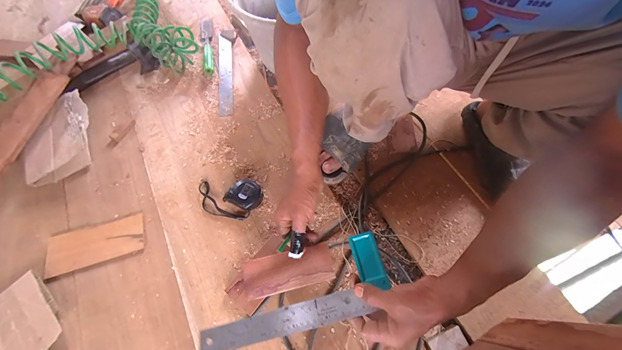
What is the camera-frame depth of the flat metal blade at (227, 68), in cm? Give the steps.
Opposite edges: (227, 29), (227, 116)
Physical span across the view ≈ 23.7 cm
Span in pixels = 116 - 29 = 87 px
Focal length ≈ 270 px
Depth = focal length · physical span / span in pixels = 270 · 23.7 / 87 = 73.6 cm
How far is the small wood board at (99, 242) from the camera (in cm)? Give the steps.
Opposite edges: (45, 259), (144, 228)
Physical span across the view ≈ 20.5 cm
Span in pixels = √((144 - 45)² + (259 - 228)²) = 104 px
Depth = focal length · physical span / span in pixels = 270 · 20.5 / 104 = 53.2 cm
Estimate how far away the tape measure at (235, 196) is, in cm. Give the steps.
Opposite edges: (200, 193), (263, 192)
Physical span across the view ≈ 13.1 cm
Span in pixels = √((263 - 200)² + (193 - 192)²) = 63 px
Depth = focal length · physical span / span in pixels = 270 · 13.1 / 63 = 56.1 cm
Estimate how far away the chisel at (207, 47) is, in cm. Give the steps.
Opposite edges: (206, 19), (209, 75)
Physical span across the view ≈ 16.0 cm
Span in pixels = √((209 - 206)² + (75 - 19)²) = 56 px
Depth = focal length · physical span / span in pixels = 270 · 16.0 / 56 = 77.1 cm
